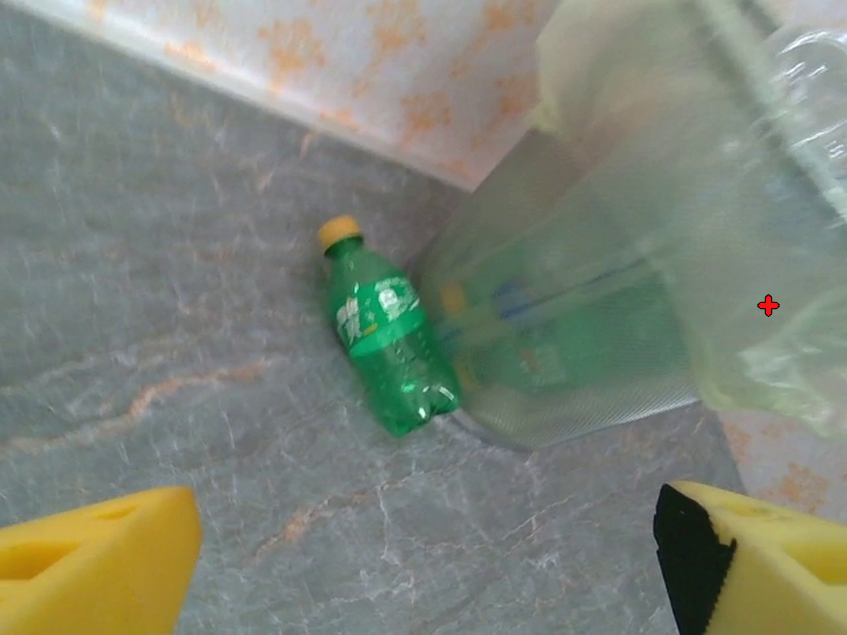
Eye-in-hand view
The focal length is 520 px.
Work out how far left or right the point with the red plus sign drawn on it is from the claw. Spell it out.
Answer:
Six inches right
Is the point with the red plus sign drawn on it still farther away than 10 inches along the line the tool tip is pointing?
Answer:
No
